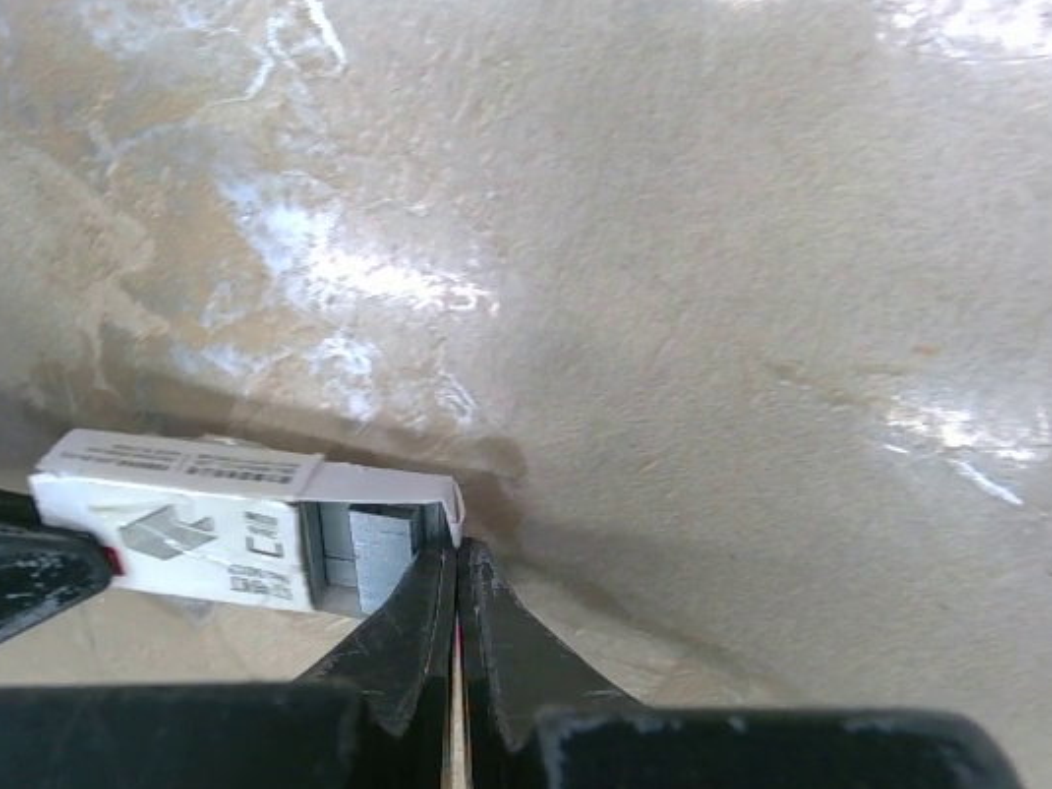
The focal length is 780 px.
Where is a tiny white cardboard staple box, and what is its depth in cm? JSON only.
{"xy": [199, 520], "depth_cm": 14.9}
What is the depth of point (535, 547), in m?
0.157
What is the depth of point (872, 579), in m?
0.137
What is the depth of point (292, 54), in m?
0.132
